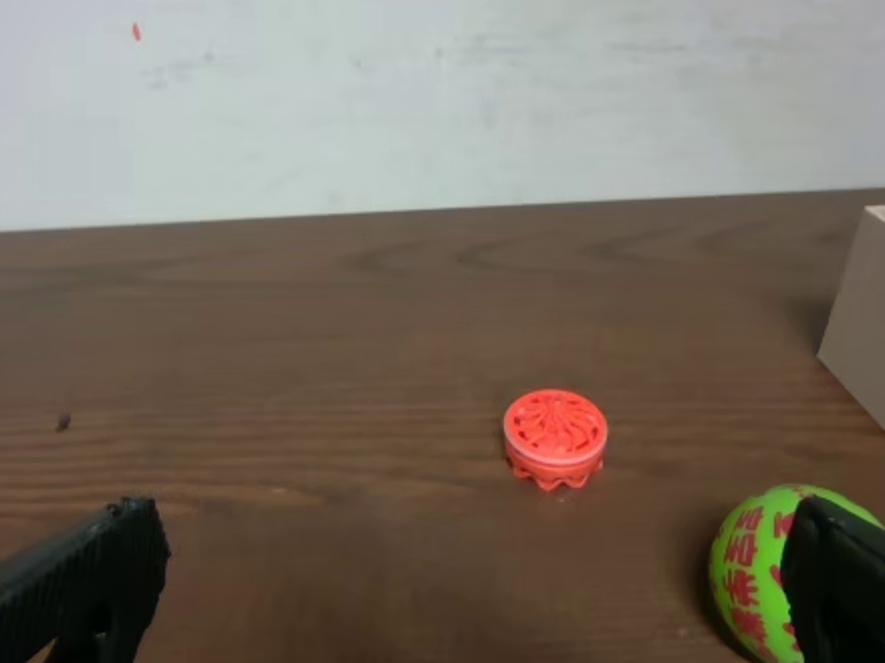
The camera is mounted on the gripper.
Input: If the orange disc should be pushed toward the green ball, do the fingers go on its right or left side in the camera image?
Output: left
Input: If a tool sweeps the orange disc rightward in the camera image, does the orange disc get closer to the green ball?
Output: yes
